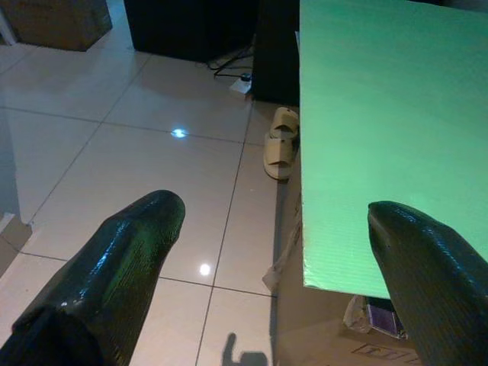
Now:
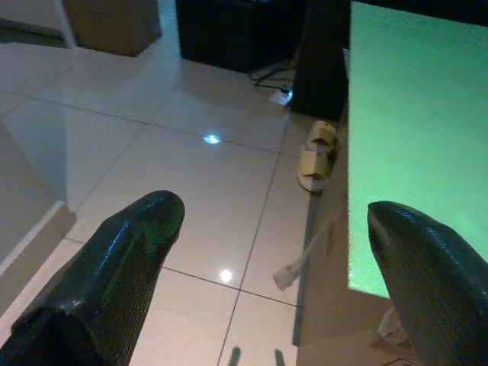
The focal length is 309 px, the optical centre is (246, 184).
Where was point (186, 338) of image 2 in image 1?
[161, 343]
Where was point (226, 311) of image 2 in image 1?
[201, 309]
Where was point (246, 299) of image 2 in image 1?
[220, 295]
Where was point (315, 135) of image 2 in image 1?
[278, 122]
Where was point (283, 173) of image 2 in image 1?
[249, 163]
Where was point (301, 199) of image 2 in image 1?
[269, 188]
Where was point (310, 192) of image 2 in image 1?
[277, 180]
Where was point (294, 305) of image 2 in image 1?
[269, 295]
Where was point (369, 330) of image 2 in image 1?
[336, 320]
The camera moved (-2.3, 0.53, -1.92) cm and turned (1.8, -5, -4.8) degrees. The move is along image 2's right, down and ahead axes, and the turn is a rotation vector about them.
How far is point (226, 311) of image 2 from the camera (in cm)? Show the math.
Same point in image 1: (201, 309)
Lens distortion: small
Corrected for the turn = (201, 309) rotated by (-1.8, 5, 4.8) degrees = (217, 316)
Shift in x = 217 - 226 = -9 px, too small to triangulate
Depth ≈ 77.0 cm
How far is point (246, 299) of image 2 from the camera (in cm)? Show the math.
Same point in image 1: (220, 295)
Lens distortion: small
Corrected for the turn = (220, 295) rotated by (-1.8, 5, 4.8) degrees = (237, 304)
Shift in x = 237 - 246 = -9 px, too small to triangulate
Depth ≈ 79.0 cm
